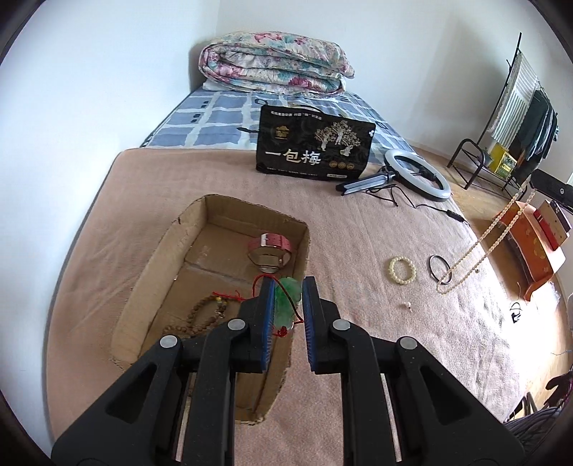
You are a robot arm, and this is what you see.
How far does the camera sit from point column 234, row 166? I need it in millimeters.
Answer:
461 millimeters or so.
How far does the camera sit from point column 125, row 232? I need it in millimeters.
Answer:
300 millimeters or so.
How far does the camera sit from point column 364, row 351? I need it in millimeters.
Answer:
63 millimeters or so.
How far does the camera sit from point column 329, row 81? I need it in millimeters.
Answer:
922 millimeters or so.
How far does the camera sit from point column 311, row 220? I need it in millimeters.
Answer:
394 millimeters or so.
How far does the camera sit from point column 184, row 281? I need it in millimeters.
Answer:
272 millimeters or so.
